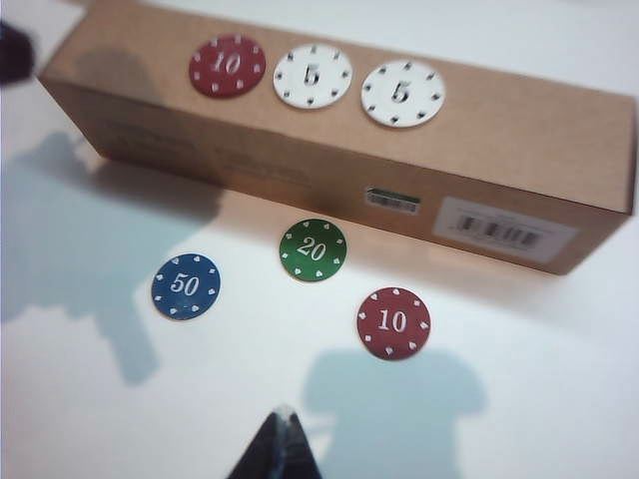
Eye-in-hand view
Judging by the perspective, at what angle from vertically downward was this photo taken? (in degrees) Approximately 24 deg
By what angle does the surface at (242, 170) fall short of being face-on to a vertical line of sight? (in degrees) Approximately 88 deg
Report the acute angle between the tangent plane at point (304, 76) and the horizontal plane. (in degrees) Approximately 1 deg
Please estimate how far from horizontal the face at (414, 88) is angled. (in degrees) Approximately 1 deg
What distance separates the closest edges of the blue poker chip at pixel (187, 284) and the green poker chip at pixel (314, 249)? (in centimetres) Approximately 4 centimetres
